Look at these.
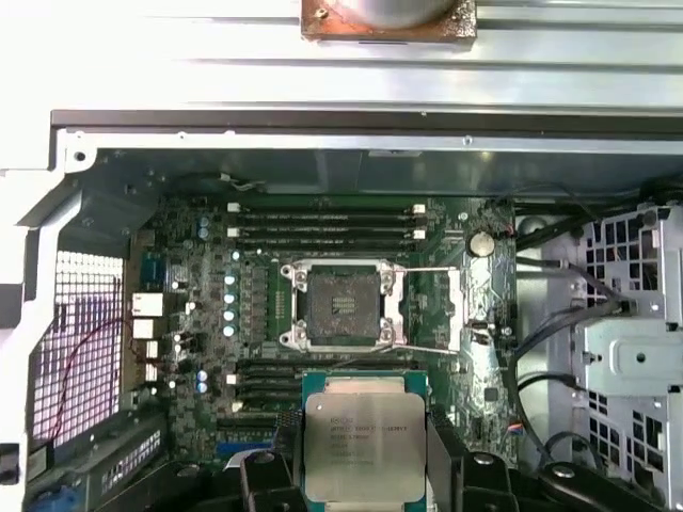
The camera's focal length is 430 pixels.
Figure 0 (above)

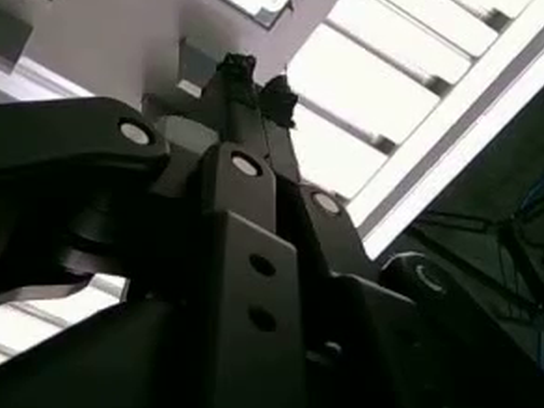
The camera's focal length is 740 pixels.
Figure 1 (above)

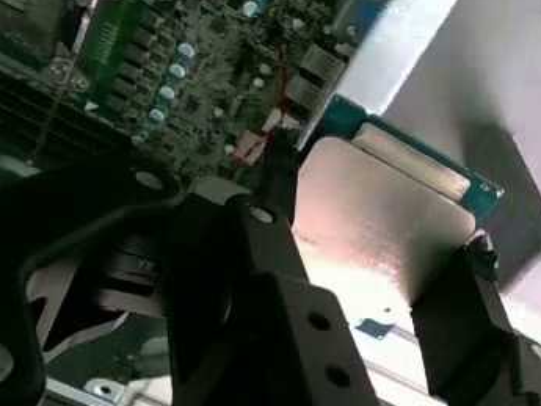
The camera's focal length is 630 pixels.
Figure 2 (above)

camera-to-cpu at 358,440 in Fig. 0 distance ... 15.1 centimeters.
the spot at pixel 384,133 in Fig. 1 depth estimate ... 38.0 centimeters.
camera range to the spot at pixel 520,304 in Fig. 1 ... 119.5 centimeters.
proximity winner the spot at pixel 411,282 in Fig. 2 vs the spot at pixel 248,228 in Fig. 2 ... The spot at pixel 248,228 in Fig. 2.
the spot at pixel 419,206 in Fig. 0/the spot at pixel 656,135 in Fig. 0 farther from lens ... The spot at pixel 419,206 in Fig. 0.
